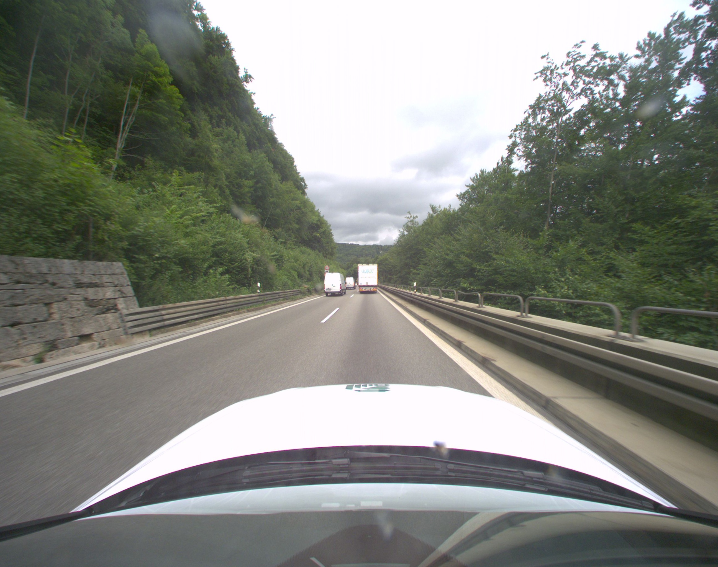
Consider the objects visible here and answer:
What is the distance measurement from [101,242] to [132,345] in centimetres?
322

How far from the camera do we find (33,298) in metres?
5.42

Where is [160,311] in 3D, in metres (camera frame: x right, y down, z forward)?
(-6.43, 0.94, 8.50)

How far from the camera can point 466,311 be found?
24.1 feet

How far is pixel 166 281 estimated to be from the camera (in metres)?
9.41

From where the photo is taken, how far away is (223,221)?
17.5 metres

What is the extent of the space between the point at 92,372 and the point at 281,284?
16603mm

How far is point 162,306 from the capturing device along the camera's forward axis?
29.1 feet

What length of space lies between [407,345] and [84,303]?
304 inches

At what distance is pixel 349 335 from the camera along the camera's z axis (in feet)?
26.1

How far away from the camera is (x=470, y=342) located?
242 inches

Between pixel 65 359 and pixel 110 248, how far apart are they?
12.7ft

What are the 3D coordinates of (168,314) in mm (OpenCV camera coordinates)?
(-6511, 1090, 8951)

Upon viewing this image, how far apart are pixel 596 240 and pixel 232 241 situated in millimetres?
21106

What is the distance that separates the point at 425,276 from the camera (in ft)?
140

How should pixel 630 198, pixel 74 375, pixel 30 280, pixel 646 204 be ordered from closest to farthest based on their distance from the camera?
pixel 74 375 → pixel 30 280 → pixel 646 204 → pixel 630 198

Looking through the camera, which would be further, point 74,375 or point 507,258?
point 507,258

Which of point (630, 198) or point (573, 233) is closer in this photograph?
point (630, 198)

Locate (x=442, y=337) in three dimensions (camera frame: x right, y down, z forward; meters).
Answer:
(2.20, 1.52, 7.50)

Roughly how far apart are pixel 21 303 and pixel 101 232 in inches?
125

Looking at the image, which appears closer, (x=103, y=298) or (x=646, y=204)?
(x=103, y=298)

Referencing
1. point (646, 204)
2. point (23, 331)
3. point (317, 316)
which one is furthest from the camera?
point (646, 204)

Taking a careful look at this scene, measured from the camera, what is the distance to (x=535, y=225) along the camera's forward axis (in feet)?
82.9
